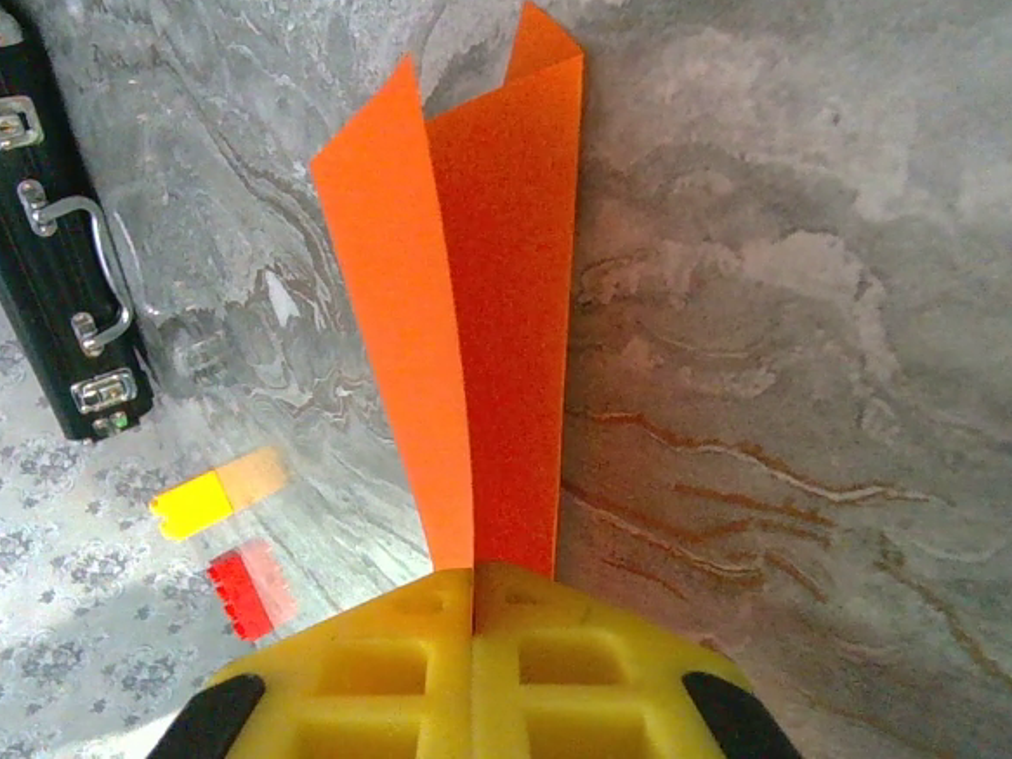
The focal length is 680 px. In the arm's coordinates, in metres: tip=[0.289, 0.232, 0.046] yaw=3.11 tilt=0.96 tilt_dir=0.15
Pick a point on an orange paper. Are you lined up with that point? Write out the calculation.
Orange paper: pixel (450, 212)
Spot straight below the gripper: (626, 501)
Error right in the picture ~ -0.028 m
Error up in the picture ~ 0.043 m
Picture right, in the arm's axes = (cos(yaw), sin(yaw)) = (cos(3.11), sin(3.11)) = (-1.000, 0.032)
Picture up, in the arm's axes = (-sin(yaw), cos(yaw)) = (-0.032, -1.000)
Move = error right * picture right + error up * picture up = -0.028 * (-1.000, 0.032) + 0.043 * (-0.032, -1.000) = (0.027, -0.044) m
Goal = tip + move = (0.289, 0.232) + (0.027, -0.044) = (0.316, 0.188) m
Length of the move = sqrt(0.027**2 + (-0.044)**2) = 0.052 m
Lined up (within 0.02 m)? 0.052 >= 0.02, so no
